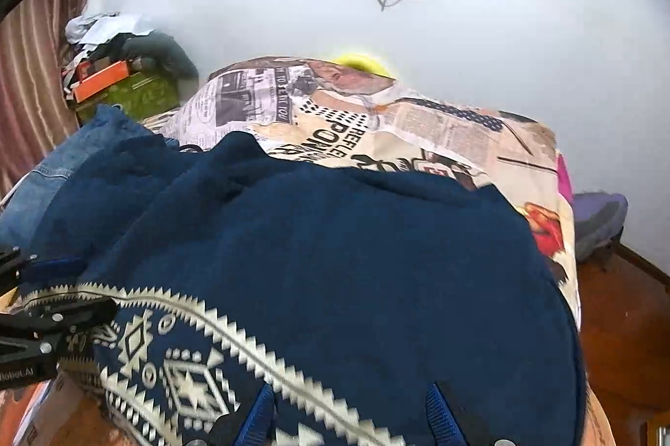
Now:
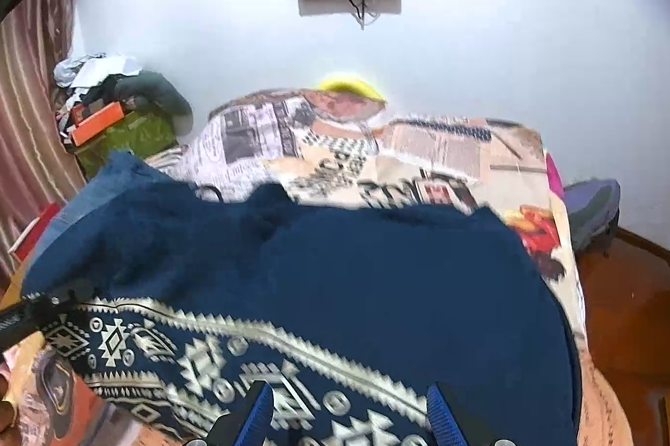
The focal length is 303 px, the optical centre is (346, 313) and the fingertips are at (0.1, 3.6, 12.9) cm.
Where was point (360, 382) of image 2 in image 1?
[292, 388]
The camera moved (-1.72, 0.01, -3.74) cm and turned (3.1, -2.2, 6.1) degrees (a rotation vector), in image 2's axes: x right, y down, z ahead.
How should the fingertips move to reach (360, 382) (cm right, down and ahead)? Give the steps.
Match in image 1: (292, 388)
Lens distortion: small
With the camera's turn undone = (292, 388) rotated by (-3.1, 2.2, -6.1) degrees = (312, 410)
Parallax in x = 312 - 360 = -48 px
Pixels from centre = 312 - 346 = -34 px
Depth = (focal length · move right - pixels from centre · move ahead) / parallax = (303 · (-1.72) - (-34) · (-3.74)) / (-48) = (-521.16 - 127.16) / (-48) = -648.32 / (-48) = 13.5 cm
Right of the camera = (x - centre x) · depth / focal length = (360 - 346) · 13.5 / 303 = 0.6 cm
Down from the camera = (y - centre y) · depth / focal length = (382 - 313) · 13.5 / 303 = 3.1 cm
Offset = (right, down, depth) - fingertips = (0.6, 3.1, 13.5) - (0.1, 3.6, 12.9) = (0.5, -0.5, 0.6) cm
If I closed now, would that point be between the fingertips? maybe
